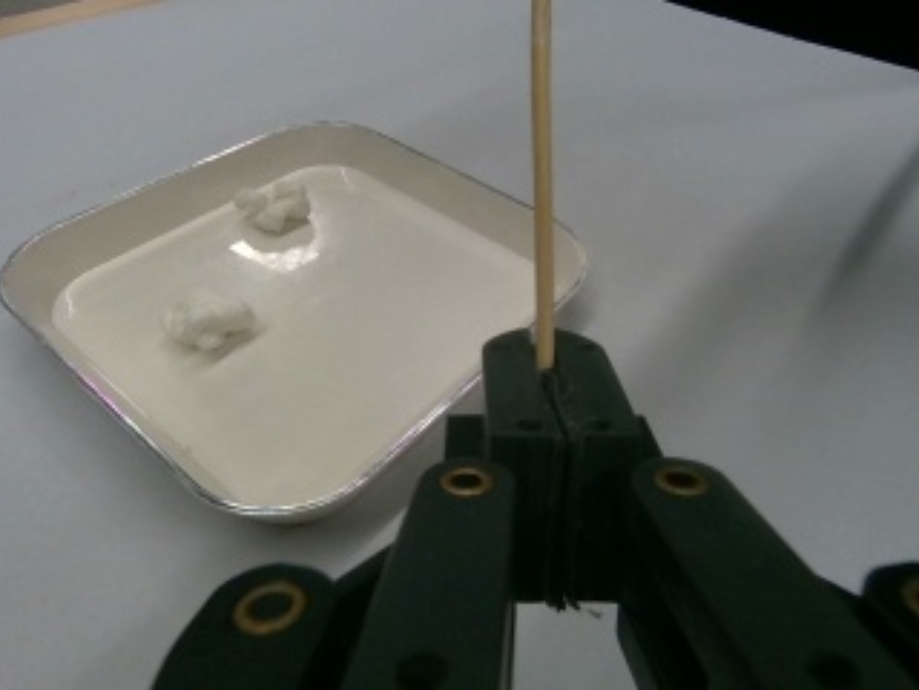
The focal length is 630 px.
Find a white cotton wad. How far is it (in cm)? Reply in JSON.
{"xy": [205, 317], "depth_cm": 18.9}
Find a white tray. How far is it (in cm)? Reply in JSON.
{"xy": [277, 418], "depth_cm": 18.3}
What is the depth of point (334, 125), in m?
0.270
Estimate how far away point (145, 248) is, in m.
0.231
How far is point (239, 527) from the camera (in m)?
0.160
